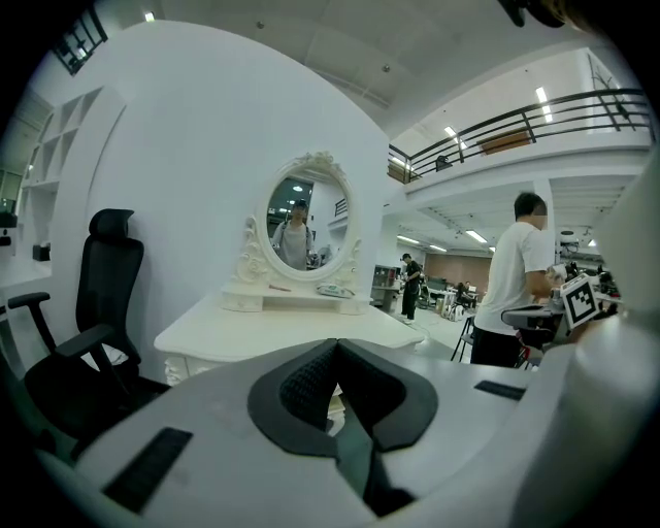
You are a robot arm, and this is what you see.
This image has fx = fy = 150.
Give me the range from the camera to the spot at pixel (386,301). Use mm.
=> ~4176 mm.
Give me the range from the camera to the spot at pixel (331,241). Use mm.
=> ~838 mm.
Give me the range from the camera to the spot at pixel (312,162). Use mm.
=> ~703 mm.
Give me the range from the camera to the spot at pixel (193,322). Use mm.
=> ~405 mm.
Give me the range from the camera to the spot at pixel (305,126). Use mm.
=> ~672 mm.
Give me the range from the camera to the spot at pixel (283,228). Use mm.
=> ~735 mm.
